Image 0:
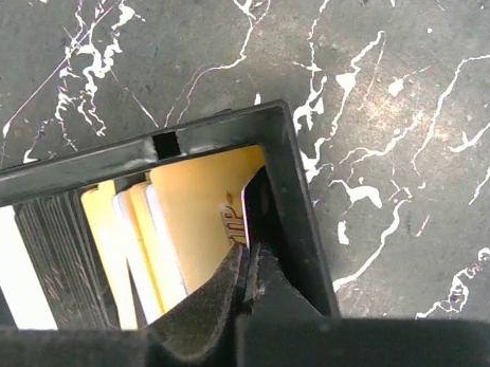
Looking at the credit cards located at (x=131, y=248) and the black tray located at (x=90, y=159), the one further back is the credit cards.
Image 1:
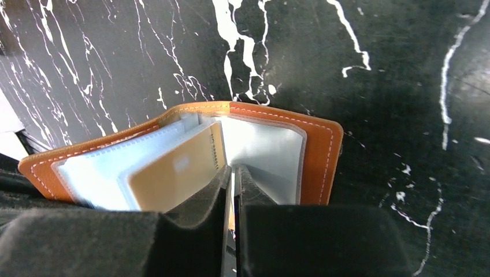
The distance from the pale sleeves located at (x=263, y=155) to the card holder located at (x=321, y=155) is 3 centimeters.
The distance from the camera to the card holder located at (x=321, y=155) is 11 centimeters.
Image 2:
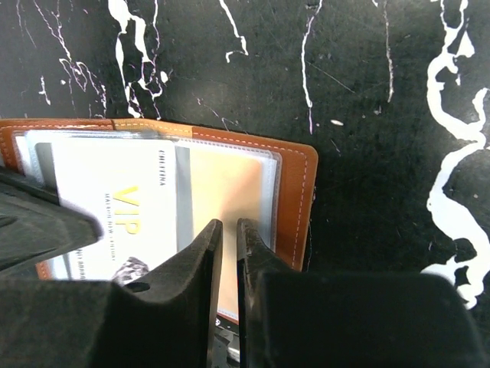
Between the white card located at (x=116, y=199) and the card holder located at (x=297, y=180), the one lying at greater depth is the white card.
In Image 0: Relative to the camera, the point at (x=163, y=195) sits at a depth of 18 centimeters.
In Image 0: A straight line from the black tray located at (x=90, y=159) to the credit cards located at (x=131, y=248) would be 4 centimeters long.
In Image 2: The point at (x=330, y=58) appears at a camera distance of 11 centimeters.
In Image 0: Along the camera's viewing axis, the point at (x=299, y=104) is 20 centimeters out.
